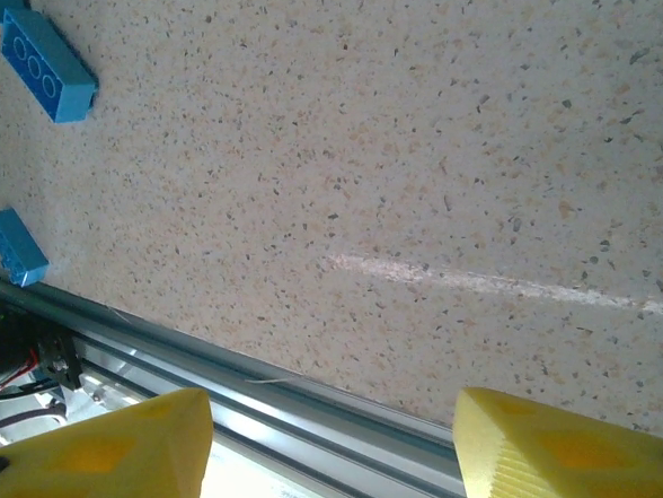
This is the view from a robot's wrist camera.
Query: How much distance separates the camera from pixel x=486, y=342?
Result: 0.184 m.
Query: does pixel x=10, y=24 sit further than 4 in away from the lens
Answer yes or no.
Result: Yes.
